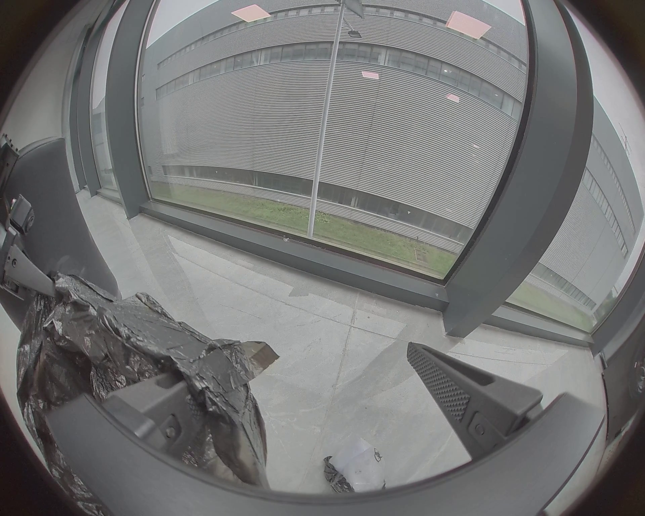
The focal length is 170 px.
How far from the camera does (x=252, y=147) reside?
421 millimetres

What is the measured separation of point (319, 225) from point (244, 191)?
274mm

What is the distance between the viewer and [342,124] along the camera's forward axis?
1.087 feet

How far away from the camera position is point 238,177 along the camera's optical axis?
49.2 cm

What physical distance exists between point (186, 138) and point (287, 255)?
574 mm

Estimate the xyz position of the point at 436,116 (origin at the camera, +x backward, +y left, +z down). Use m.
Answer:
(-0.258, -0.241, -0.299)

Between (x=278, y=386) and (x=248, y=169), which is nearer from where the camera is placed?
(x=278, y=386)

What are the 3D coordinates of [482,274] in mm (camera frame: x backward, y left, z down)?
(-309, -366, 35)

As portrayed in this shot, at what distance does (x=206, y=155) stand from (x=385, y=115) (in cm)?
56.2

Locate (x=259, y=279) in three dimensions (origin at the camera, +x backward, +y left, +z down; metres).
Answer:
(-0.462, 0.172, 0.055)

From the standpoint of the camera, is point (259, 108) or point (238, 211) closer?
point (259, 108)

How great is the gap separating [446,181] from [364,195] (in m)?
0.203

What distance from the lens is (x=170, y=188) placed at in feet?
1.992

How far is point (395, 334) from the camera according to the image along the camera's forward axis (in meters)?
0.379

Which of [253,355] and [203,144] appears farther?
[203,144]

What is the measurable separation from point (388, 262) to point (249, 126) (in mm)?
559

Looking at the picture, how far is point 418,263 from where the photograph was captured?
0.474 metres

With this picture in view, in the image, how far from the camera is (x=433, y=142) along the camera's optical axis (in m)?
0.293

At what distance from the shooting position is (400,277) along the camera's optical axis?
0.468 m

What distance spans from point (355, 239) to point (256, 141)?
397 millimetres

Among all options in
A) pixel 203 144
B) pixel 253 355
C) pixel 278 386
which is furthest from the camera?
pixel 203 144

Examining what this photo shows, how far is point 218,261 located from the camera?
49.2 centimetres

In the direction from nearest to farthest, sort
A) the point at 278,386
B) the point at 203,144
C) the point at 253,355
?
the point at 253,355
the point at 278,386
the point at 203,144
